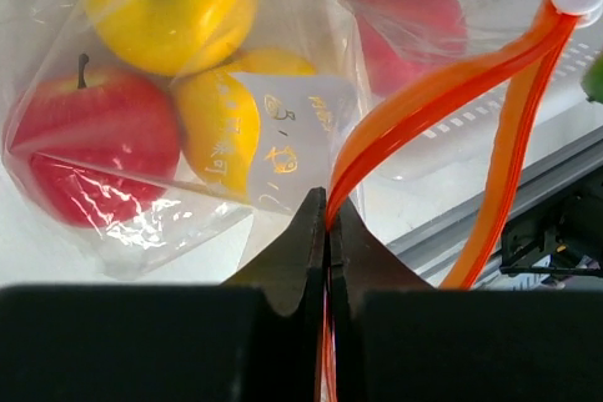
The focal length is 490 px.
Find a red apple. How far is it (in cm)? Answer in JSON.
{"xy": [106, 119], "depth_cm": 21.6}
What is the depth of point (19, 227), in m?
0.279
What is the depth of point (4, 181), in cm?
26.8
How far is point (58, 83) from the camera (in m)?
0.225
